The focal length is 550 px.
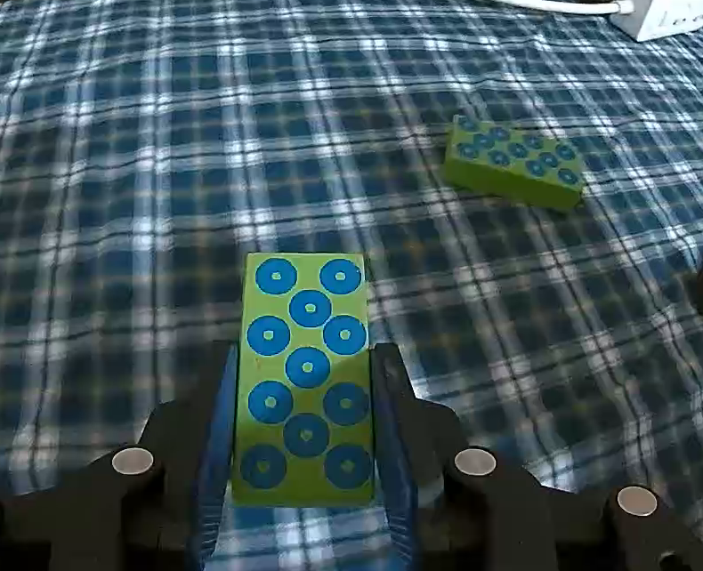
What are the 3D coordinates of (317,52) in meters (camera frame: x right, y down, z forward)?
(-0.016, -0.120, 0.265)

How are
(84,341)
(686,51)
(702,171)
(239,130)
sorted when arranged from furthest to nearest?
(686,51) > (702,171) > (239,130) > (84,341)

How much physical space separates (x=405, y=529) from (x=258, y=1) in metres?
0.303

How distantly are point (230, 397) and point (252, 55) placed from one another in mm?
206

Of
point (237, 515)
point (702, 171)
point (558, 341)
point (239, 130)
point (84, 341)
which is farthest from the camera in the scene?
point (702, 171)

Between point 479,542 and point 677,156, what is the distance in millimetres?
271

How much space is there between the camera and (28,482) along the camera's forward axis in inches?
5.23

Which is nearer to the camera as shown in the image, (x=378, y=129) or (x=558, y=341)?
(x=558, y=341)

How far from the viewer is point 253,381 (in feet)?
0.372

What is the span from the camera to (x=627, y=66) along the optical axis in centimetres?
30.8

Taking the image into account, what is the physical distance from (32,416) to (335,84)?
19.7 cm

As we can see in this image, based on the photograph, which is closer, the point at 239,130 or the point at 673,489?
the point at 673,489

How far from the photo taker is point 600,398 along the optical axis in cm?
17.6

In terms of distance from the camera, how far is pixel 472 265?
20.2 centimetres

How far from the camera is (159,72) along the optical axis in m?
0.241

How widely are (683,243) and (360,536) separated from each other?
19.2 cm

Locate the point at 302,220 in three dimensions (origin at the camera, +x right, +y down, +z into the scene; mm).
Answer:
(-18, -24, 203)

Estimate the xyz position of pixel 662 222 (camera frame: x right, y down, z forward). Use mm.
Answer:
(147, -25, 229)

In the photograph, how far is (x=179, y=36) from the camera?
257mm

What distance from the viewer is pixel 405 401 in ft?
0.320

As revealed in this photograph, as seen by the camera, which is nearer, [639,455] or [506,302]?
[639,455]

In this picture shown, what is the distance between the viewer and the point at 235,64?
251 millimetres

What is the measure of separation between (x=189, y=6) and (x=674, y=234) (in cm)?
28.8
